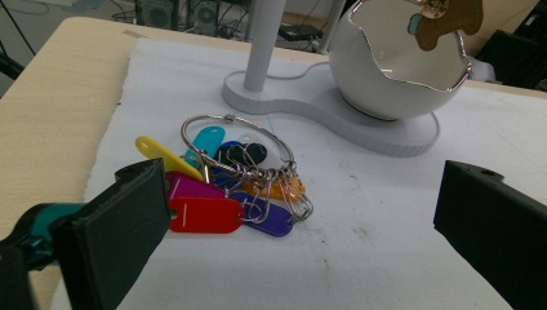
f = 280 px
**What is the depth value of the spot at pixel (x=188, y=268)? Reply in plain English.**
The distance between the lens and the spot at pixel (x=188, y=268) is 0.152 m.

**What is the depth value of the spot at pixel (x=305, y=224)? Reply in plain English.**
The distance between the lens and the spot at pixel (x=305, y=224) is 0.193 m.

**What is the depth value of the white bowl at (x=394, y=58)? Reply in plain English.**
The distance between the lens and the white bowl at (x=394, y=58) is 0.333 m.

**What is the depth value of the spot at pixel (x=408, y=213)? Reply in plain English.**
The distance between the lens and the spot at pixel (x=408, y=213) is 0.227 m.

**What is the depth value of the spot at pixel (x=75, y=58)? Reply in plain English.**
The distance between the lens and the spot at pixel (x=75, y=58) is 0.294 m.

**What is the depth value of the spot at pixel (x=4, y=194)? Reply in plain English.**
The distance between the lens and the spot at pixel (x=4, y=194) is 0.175 m.

